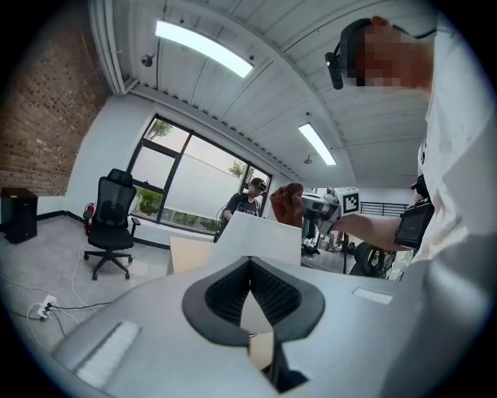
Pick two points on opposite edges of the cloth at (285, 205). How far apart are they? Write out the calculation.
Physical size ≈ 8.8 cm
Endpoints: (272, 207), (303, 204)
Size in pixels = √((303 − 272)² + (207 − 204)²) = 31 px
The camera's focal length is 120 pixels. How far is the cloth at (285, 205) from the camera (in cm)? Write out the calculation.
Depth = focal length × physical size ÷ size in pixels = 120 × 8.8 ÷ 31 = 34.1 cm
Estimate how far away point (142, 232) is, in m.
1.69
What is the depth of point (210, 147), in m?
2.66
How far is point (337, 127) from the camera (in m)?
1.51
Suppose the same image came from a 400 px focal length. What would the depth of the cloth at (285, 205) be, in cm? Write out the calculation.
Depth = focal length × physical size ÷ size in pixels = 400 × 8.8 ÷ 31 = 113.5 cm
